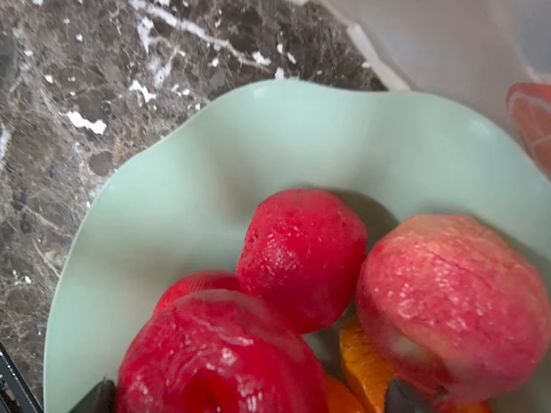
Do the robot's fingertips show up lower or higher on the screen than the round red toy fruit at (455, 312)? Lower
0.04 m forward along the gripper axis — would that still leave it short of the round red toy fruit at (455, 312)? No
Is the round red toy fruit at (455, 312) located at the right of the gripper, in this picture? Yes
